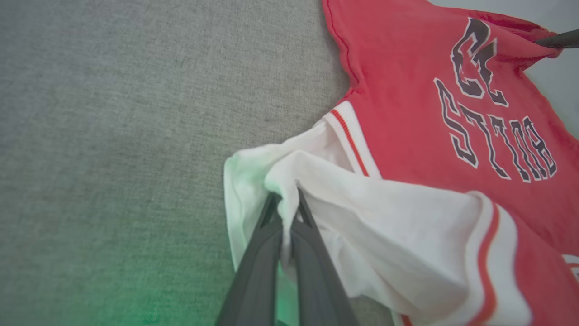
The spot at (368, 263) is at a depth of 3.9in.
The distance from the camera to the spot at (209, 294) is 3.2in.
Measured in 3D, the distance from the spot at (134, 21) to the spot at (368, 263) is 6.5in.
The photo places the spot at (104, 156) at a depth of 3.4in.
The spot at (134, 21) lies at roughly 4.4in from the camera.
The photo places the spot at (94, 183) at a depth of 3.2in.
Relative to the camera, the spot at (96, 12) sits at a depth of 4.2in.
